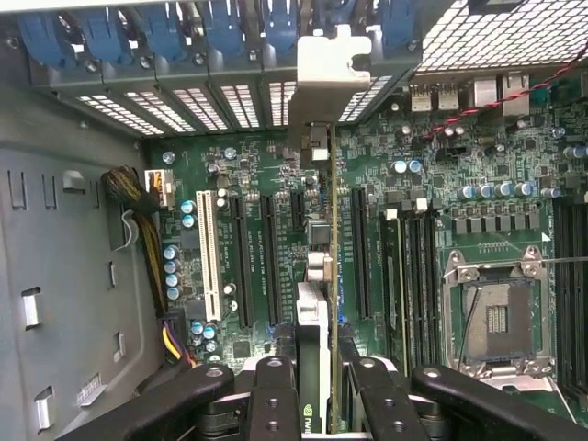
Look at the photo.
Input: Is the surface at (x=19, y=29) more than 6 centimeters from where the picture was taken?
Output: yes
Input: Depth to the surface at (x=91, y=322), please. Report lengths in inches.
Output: approximately 6.6 inches
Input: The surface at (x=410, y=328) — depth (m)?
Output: approximately 0.253 meters
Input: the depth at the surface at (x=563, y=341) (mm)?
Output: approximately 257 millimeters
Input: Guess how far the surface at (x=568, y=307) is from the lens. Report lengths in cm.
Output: approximately 25.7 centimeters
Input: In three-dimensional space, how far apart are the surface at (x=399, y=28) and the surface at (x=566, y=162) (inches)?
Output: approximately 7.9 inches
